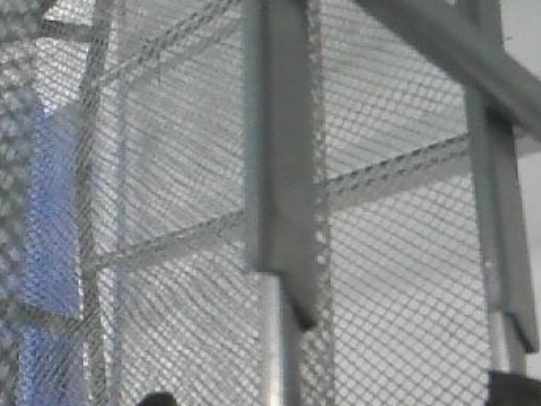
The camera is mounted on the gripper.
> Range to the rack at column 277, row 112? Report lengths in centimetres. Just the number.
11.2
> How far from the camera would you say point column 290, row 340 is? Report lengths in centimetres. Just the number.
10.6
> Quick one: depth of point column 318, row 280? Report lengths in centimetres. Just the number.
11.0
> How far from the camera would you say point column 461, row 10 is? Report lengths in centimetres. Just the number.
14.0
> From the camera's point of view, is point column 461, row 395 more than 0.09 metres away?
Yep.
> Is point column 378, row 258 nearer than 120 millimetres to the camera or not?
Nope.
